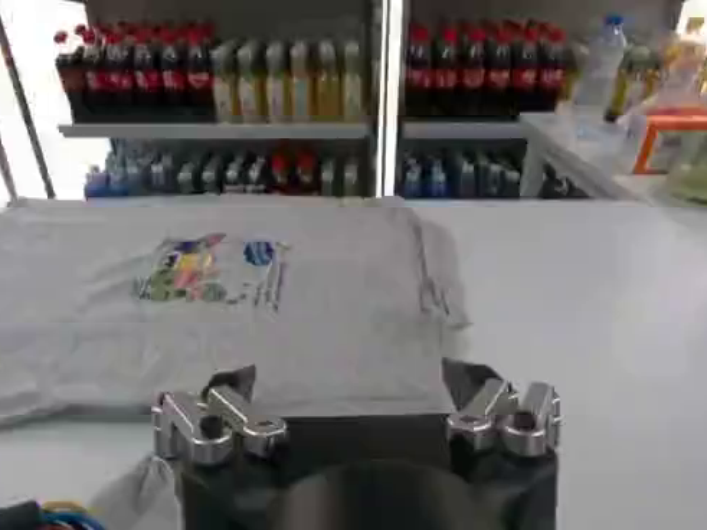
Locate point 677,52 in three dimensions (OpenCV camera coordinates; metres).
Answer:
(0.634, -0.415, 0.948)

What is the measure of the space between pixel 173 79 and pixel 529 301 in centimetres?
119.9

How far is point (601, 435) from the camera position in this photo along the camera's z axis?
319 millimetres

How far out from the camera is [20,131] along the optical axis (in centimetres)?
199.7

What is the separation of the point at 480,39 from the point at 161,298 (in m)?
1.183

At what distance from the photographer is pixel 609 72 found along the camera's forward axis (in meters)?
0.932

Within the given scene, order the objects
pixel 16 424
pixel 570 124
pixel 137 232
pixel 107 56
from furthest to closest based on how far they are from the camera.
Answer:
pixel 107 56, pixel 570 124, pixel 137 232, pixel 16 424

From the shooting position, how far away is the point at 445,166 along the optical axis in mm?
1509

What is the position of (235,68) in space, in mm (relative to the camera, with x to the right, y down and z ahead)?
(-331, -547, 1326)

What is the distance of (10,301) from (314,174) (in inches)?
41.88

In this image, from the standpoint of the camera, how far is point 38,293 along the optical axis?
0.456 m

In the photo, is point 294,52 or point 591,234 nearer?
point 591,234

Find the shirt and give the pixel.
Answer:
(163, 311)

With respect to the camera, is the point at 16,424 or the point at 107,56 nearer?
the point at 16,424

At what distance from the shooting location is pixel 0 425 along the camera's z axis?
0.311 meters

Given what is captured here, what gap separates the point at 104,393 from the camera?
1.102ft

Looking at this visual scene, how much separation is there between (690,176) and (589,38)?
956mm

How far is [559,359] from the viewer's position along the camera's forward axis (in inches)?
15.21
